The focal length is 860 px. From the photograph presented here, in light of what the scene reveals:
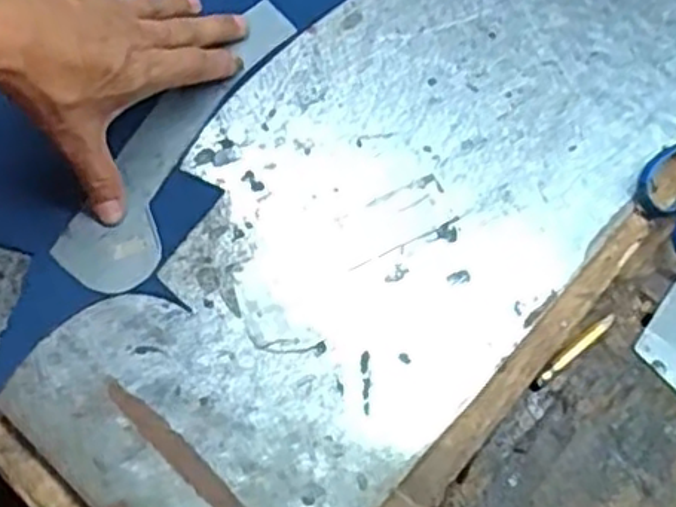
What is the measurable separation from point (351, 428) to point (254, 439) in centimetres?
4.9

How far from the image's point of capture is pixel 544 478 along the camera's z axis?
0.470m

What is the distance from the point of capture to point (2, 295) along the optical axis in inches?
18.35

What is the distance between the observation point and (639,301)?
508 millimetres

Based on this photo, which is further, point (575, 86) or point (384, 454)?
point (575, 86)

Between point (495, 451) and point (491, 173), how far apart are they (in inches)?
6.05

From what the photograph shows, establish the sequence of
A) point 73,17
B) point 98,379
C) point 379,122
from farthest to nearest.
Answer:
point 379,122 → point 98,379 → point 73,17

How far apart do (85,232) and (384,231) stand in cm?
16.8

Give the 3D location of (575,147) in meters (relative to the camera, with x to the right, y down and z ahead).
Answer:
(0.137, -0.061, 0.505)

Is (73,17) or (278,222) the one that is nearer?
(73,17)

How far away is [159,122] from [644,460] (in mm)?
327

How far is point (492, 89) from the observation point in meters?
0.517

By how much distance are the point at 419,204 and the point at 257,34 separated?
0.146m

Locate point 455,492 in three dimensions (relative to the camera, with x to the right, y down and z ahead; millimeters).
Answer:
(61, 125, 463)

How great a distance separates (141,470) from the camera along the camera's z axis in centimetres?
43.1

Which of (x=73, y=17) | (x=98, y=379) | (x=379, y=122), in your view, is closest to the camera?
(x=73, y=17)

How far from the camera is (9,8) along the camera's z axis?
0.372 metres

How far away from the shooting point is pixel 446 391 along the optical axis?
1.476ft

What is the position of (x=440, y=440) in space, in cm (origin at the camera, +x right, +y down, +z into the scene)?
(5.1, 9.4, 44.2)

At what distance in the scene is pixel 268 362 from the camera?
1.495ft

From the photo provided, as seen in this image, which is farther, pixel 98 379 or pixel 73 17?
pixel 98 379

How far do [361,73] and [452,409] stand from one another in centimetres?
20.6

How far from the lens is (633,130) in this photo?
0.509 metres
